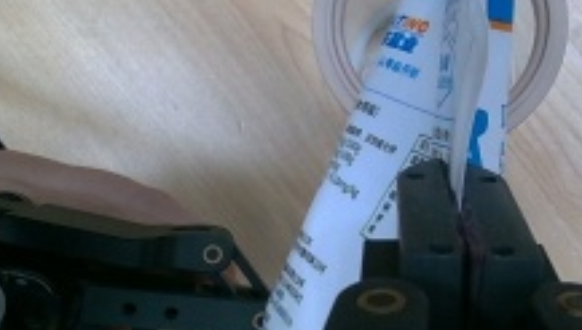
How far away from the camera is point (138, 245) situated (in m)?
0.153

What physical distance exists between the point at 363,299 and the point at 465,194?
0.033 metres

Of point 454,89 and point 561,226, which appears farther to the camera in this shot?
point 561,226

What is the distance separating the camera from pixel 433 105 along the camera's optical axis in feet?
0.446

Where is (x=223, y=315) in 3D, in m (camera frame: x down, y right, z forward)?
(0.039, -0.017, 0.156)

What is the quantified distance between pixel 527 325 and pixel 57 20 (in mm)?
285

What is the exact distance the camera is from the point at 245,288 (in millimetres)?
163

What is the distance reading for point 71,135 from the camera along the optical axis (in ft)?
0.990

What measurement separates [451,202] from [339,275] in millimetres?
51

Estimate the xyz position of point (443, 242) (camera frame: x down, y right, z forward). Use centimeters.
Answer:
(1.1, 2.2, 8.1)

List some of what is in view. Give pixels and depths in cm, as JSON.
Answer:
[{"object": "bowl", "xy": [545, 17], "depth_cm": 17.0}]

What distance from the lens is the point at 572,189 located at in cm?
25.2

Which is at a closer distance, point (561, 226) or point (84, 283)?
point (84, 283)

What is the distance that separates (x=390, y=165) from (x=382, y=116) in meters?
0.013

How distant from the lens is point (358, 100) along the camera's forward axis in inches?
6.28

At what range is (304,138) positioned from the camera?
278 millimetres

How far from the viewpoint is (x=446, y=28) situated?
137 millimetres

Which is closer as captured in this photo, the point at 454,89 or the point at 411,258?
the point at 411,258
